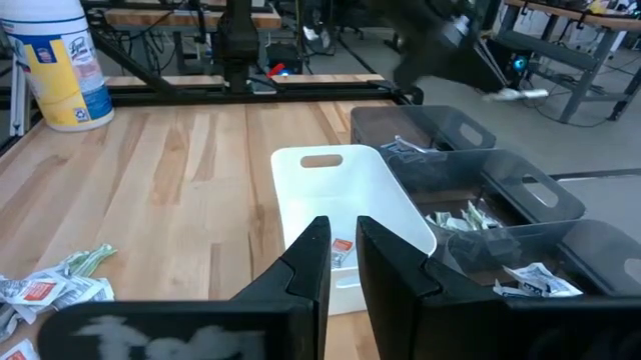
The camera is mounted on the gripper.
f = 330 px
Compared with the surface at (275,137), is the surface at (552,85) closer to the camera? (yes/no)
No.
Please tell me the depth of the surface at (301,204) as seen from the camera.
Approx. 45 centimetres.
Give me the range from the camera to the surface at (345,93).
Approx. 77 centimetres.
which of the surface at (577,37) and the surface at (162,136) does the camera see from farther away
The surface at (577,37).
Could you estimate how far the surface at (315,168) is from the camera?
Approx. 43 centimetres.
